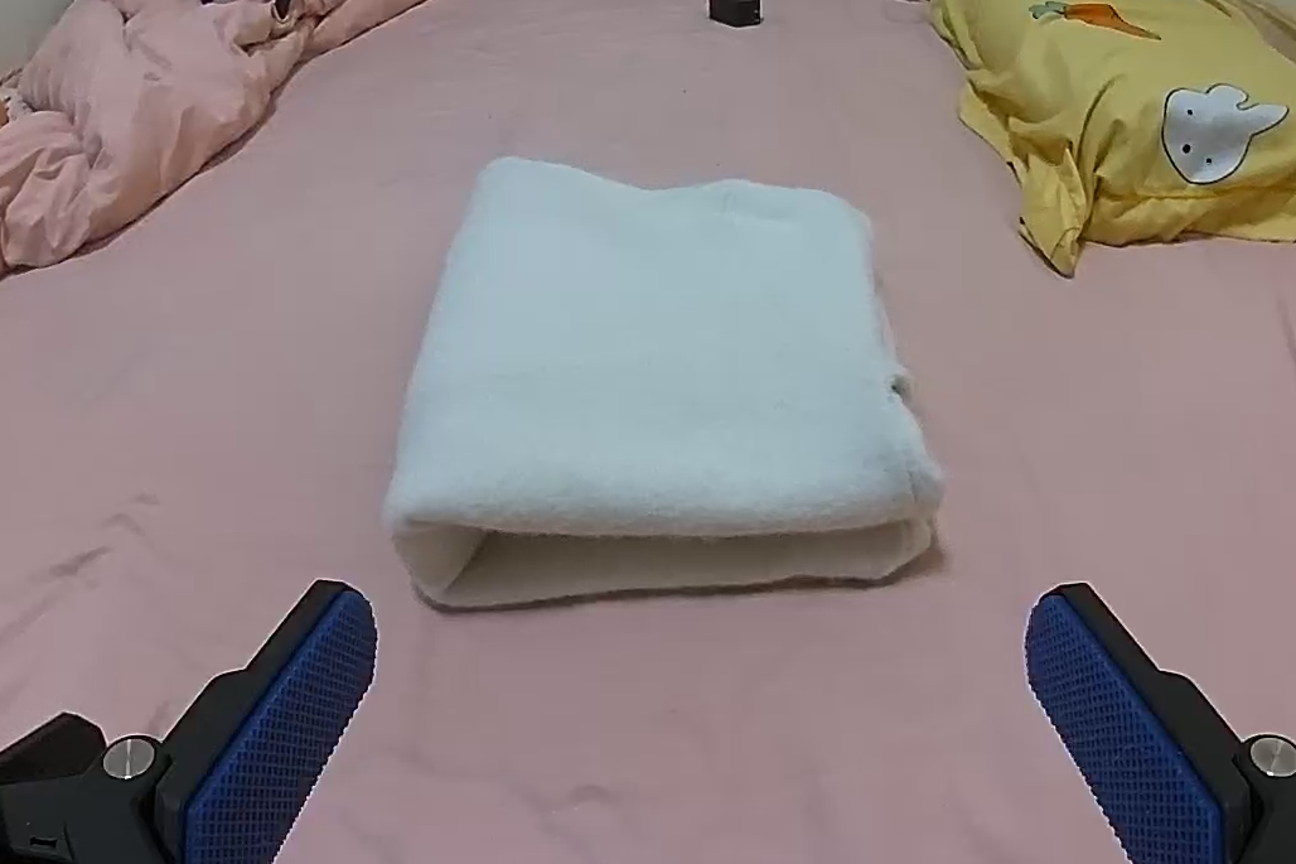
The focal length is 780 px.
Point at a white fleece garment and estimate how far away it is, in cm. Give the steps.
Position in the image: (658, 395)
Edges: (407, 390), (898, 356)
Size in pixels = sqrt((898 - 407)^2 + (390 - 356)^2) = 492 px
Physical size: about 21.8 cm
Depth = focal length * physical size / size in pixels = 780 * 21.8 / 492 = 34.6 cm
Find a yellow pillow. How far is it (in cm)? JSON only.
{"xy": [1169, 130], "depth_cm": 46.2}
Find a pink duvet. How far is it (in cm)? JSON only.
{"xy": [198, 80], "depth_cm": 69.4}
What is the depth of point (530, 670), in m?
0.295
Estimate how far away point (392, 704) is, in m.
0.282
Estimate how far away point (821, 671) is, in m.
0.289
